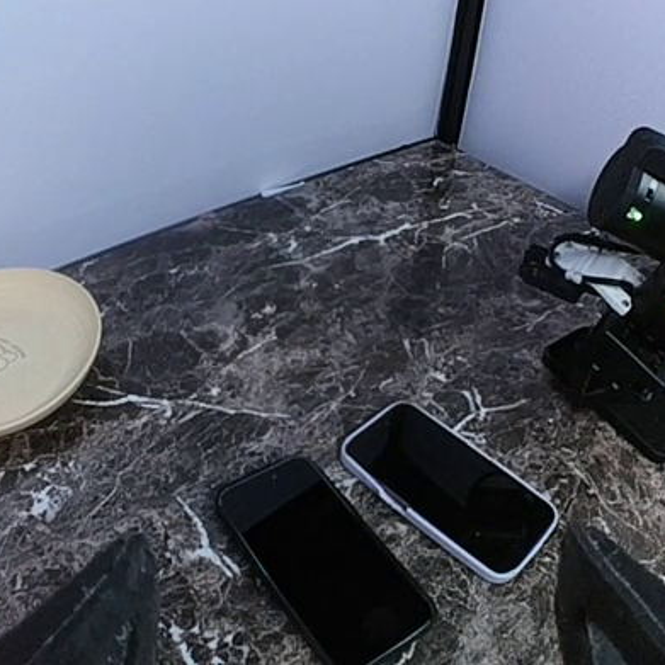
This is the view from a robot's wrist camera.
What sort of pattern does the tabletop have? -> It has a dark marble-like pattern with irregular white veins.
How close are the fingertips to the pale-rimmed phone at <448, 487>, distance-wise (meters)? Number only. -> 0.305
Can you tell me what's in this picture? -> Two phones lie on a dark stone-look surface between the gripper's dark fingers, with part of a cream-coloured dish on the left, a black device with a green light on the right, and pale panels behind.
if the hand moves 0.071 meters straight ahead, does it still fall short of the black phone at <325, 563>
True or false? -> True
